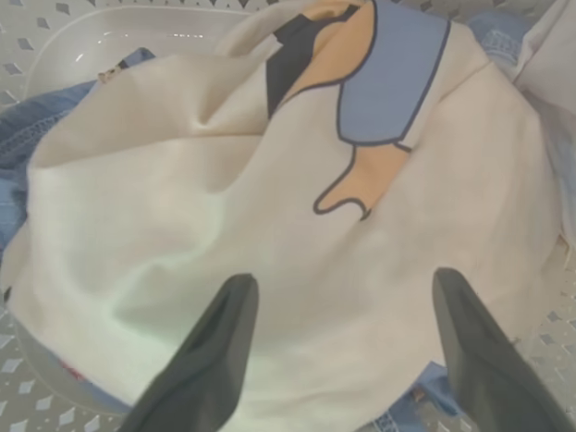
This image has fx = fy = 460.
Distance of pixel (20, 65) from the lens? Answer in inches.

6.5 in

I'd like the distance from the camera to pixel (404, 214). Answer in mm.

122 mm

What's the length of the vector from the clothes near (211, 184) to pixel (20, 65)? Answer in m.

0.102 m

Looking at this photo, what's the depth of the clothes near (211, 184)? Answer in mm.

108 mm

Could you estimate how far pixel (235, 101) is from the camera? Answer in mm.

116 mm

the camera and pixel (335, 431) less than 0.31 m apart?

yes

